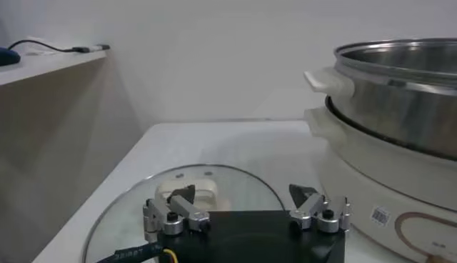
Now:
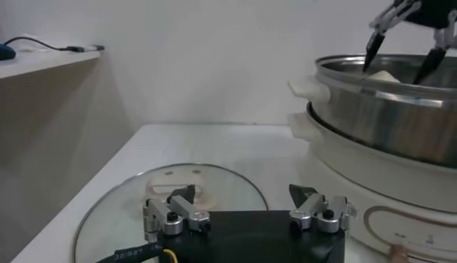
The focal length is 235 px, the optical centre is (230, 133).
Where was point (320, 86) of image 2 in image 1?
[342, 79]
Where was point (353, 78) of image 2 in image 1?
[380, 68]
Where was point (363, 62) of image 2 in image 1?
[388, 49]
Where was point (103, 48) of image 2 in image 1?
[108, 47]
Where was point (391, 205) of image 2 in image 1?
[428, 211]
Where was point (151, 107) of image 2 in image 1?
[159, 106]
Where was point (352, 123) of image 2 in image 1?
[380, 119]
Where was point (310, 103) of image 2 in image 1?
[329, 97]
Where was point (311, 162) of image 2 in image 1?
[331, 161]
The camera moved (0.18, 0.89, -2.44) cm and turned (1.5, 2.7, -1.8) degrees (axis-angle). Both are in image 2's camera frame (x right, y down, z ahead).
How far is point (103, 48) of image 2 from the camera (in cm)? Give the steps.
In image 1: (108, 47)
Lens distortion: small
Without the rotation = (108, 47) rotated by (-1.5, -2.7, 1.8) degrees = (98, 48)
Shift in x = 98 − 103 = -5 px, too small to triangulate
Depth by eye ≈ 61.2 cm
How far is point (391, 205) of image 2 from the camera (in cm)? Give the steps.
In image 1: (428, 211)
Lens distortion: small
Without the rotation = (428, 211) rotated by (-1.5, -2.7, 1.8) degrees = (409, 221)
Shift in x = 409 − 391 = 18 px
Pixels from centre = 409 − 230 = 179 px
Depth = (focal length × move right − pixels from centre × move ahead) ÷ shift = (235 × 0.18 − 179 × (-2.44)) ÷ 18 = (42.3 − (-436.76)) ÷ 18 = 479.06 ÷ 18 = 26.6 cm
